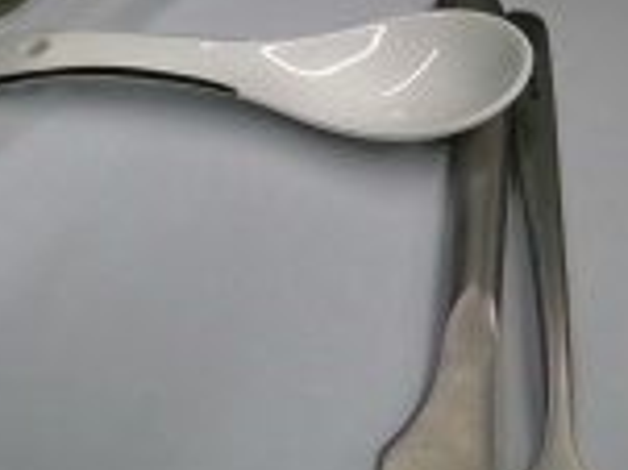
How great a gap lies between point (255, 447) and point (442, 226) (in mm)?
65

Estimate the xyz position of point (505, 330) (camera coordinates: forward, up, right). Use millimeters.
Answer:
(186, -19, 39)

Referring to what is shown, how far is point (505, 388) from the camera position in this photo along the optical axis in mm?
178

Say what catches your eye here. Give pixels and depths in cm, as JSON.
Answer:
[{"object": "white spoon", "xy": [305, 72], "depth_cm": 22.4}, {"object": "knife", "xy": [455, 401], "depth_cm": 17.4}]

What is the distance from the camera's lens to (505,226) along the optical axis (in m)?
0.199

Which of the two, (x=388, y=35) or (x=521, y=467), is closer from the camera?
(x=521, y=467)

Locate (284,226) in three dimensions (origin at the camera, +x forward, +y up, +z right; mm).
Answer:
(198, 2, -6)

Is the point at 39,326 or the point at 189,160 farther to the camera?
the point at 189,160

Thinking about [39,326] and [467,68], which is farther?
[467,68]

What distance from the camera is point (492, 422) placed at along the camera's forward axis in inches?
6.80

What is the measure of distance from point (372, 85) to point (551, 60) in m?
0.052

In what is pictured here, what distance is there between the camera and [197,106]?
0.715ft

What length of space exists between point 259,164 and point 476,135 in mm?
51

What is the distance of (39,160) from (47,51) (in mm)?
27

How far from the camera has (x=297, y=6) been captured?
0.803 feet

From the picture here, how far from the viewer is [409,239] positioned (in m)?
0.198

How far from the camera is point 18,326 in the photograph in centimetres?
17.8

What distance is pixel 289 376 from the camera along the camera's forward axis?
6.94 inches
